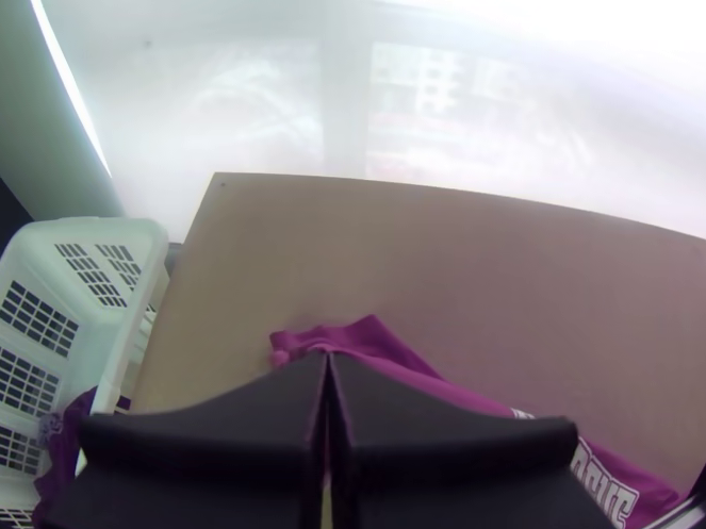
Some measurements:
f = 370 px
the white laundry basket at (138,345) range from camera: 38.0 cm
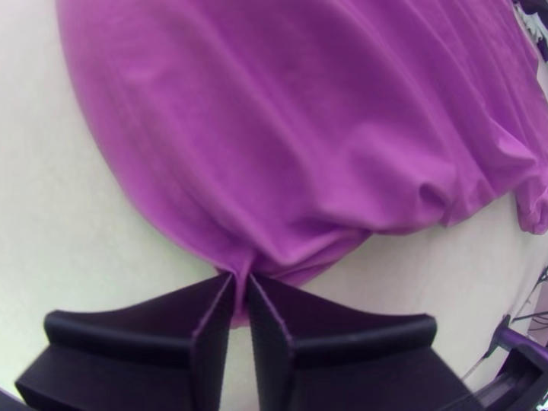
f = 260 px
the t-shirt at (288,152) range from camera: 11.3 cm
